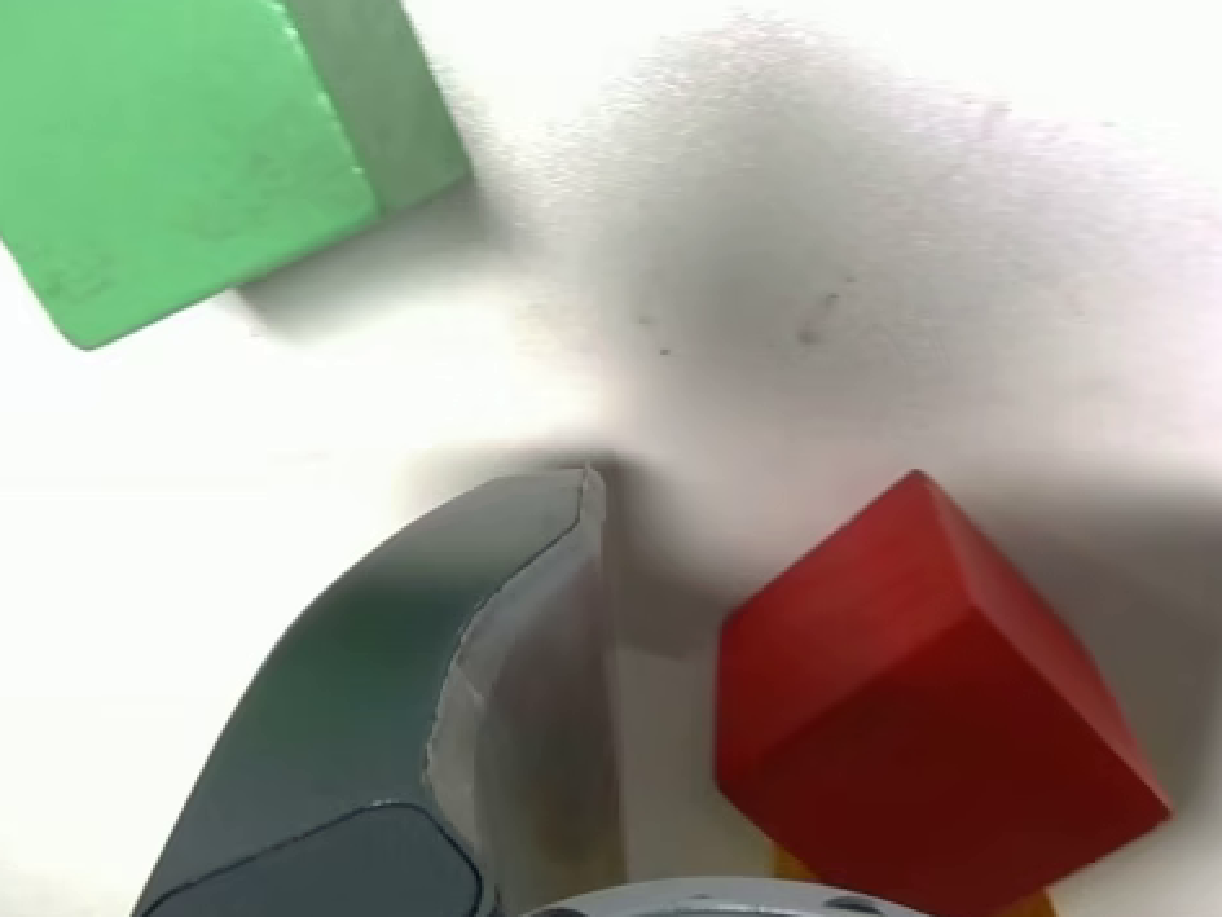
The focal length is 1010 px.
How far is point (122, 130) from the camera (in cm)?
9.7
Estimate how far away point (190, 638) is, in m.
0.175
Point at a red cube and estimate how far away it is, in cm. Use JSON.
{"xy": [922, 734], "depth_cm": 11.9}
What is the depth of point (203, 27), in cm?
9.2
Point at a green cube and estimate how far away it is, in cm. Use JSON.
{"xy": [164, 120], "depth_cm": 9.7}
